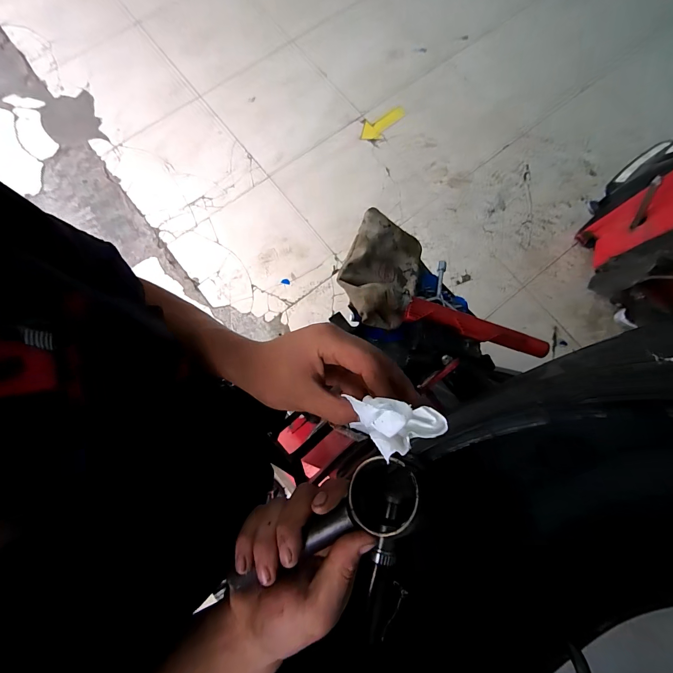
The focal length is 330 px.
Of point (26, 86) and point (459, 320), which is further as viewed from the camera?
point (26, 86)

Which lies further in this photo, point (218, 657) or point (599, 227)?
point (599, 227)

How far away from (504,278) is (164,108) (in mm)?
1957

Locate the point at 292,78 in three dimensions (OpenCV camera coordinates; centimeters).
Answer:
(-23.7, -138.4, 175.2)

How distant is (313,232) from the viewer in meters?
1.61

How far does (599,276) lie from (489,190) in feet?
2.10

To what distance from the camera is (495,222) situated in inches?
63.45

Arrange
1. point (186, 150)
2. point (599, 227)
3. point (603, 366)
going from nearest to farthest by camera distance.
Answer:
point (603, 366)
point (599, 227)
point (186, 150)

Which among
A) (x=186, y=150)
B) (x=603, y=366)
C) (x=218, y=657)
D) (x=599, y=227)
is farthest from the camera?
(x=186, y=150)

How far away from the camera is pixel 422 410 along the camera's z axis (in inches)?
8.69

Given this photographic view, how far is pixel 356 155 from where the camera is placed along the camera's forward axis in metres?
1.69

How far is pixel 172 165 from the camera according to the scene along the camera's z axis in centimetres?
163.5

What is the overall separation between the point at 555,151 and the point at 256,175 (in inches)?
60.40

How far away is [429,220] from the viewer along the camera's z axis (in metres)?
1.63

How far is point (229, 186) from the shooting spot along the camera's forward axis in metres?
1.63

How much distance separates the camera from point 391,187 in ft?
5.45

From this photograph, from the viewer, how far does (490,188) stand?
5.384ft

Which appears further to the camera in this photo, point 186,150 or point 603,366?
point 186,150

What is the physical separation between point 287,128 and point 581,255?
1.62 meters

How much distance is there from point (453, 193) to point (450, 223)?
0.16 m

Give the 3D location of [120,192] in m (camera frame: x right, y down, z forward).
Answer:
(-1.056, -0.704, 1.596)

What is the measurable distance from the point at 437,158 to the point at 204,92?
126.9cm

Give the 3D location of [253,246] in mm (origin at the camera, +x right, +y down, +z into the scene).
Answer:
(-401, -436, 1584)
